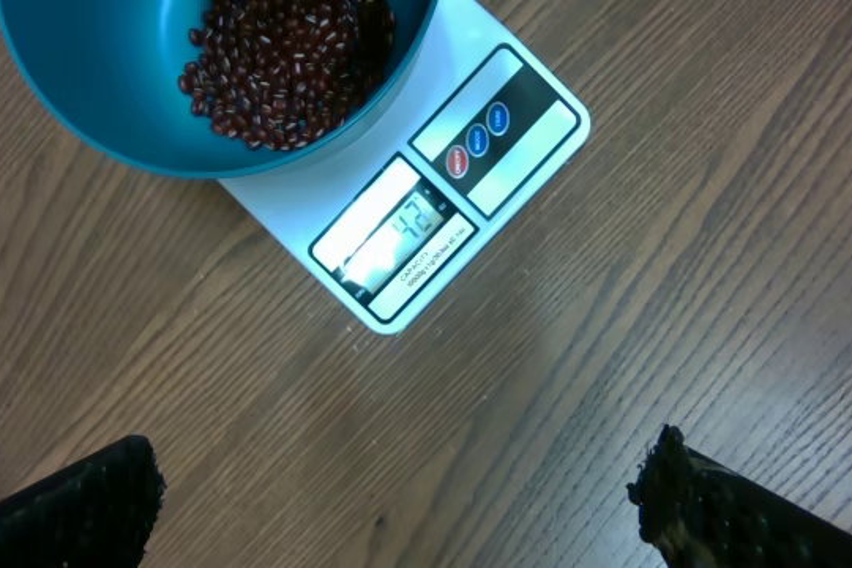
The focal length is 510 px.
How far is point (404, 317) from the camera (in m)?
0.257
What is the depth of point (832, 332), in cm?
25.1
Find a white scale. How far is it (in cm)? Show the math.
Pixel: (385, 207)
Opposite edges: (303, 263), (521, 44)
Span in pixels = sqrt((521 - 303)^2 + (263 - 44)^2) = 309 px
Real span: about 15.1 cm
Distance = focal length * real span / span in pixels = 510 * 15.1 / 309 = 24.9 cm
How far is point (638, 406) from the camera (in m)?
0.259
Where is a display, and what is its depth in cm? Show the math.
Pixel: (414, 221)
Opposite edges: (356, 283), (429, 204)
Span in pixels = sqrt((429 - 356)^2 + (283 - 204)^2) = 108 px
Real span: about 5.3 cm
Distance = focal length * real span / span in pixels = 510 * 5.3 / 108 = 25.0 cm
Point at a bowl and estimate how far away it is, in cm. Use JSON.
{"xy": [101, 49], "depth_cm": 22.3}
